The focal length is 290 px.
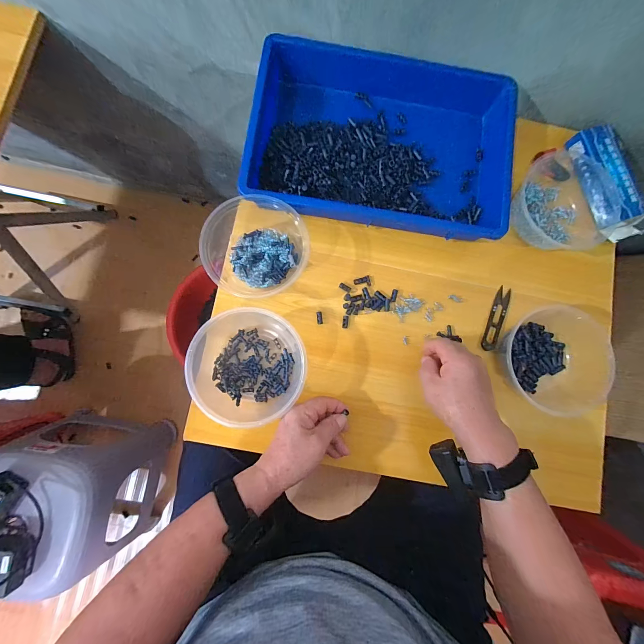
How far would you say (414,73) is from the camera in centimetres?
43.2

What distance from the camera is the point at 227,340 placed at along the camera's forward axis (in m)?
0.415

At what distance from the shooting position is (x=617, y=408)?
770 mm

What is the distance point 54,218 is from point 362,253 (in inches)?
33.56

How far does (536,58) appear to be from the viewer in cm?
39.7

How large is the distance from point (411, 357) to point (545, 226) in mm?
292

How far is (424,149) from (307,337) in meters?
0.345

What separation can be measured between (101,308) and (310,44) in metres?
0.930

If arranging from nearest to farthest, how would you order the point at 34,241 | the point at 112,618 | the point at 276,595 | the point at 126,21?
1. the point at 112,618
2. the point at 276,595
3. the point at 126,21
4. the point at 34,241

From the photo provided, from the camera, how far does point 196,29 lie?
0.450 meters

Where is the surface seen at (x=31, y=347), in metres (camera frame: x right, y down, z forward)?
(-0.757, 0.066, 0.761)

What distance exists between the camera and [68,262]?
907 millimetres

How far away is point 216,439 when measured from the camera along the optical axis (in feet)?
1.350

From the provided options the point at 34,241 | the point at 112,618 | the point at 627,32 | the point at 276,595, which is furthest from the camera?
the point at 34,241

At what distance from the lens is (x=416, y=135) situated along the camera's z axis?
1.514 feet

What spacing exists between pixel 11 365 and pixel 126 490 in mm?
477

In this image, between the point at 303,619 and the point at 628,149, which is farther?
the point at 628,149

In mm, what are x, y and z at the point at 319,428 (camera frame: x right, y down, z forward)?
(-4, 129, 353)

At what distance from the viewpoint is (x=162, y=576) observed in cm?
25.4

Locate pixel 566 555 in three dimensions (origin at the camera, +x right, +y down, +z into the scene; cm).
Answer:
(23.4, 22.4, 27.9)

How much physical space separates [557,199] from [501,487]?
0.434m

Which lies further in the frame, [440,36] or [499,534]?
[440,36]

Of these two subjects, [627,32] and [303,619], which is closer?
[303,619]
